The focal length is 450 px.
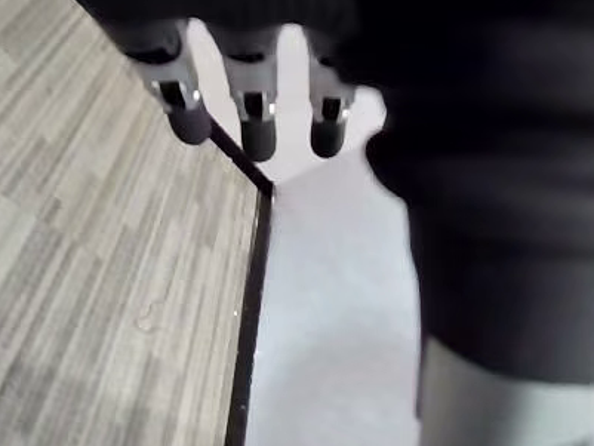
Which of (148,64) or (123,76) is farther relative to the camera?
(123,76)

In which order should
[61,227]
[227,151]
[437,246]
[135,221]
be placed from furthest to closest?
[227,151] → [135,221] → [61,227] → [437,246]

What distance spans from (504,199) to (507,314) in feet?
0.057

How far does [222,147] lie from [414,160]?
126.7cm

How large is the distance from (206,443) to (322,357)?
26.8 centimetres

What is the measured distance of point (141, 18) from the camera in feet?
0.268

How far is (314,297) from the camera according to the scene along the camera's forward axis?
1.022 m

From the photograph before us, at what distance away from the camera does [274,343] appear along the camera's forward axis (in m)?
1.010

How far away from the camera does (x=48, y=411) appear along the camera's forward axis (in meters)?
0.633

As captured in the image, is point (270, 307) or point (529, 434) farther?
point (270, 307)

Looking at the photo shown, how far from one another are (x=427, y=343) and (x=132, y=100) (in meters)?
1.051

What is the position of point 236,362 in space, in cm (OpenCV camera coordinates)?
(-13.4, 30.9, 99.3)

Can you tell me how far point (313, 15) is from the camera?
0.067 meters

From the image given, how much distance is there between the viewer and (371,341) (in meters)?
0.864

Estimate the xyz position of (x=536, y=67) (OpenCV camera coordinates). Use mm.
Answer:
(27, -18, 49)

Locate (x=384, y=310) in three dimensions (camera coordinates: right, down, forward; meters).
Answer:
(0.176, 0.177, 0.891)

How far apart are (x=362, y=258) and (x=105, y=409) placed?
57.5cm

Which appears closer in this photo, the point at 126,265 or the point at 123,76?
the point at 126,265

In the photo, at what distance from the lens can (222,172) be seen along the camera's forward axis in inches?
48.50

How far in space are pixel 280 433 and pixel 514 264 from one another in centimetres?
89.7

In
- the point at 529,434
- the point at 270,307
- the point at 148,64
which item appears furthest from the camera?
the point at 270,307

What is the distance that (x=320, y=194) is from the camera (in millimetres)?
1235

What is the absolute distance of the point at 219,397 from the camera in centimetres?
91.3
